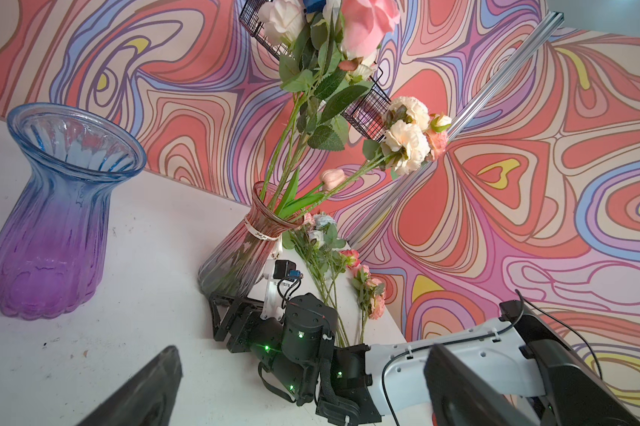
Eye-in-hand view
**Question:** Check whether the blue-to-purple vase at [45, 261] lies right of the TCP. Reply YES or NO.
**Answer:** NO

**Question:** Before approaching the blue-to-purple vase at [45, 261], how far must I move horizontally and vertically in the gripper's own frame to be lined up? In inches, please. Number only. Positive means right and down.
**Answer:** (-10.4, 2.6)

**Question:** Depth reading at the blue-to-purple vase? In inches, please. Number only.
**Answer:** 10.3

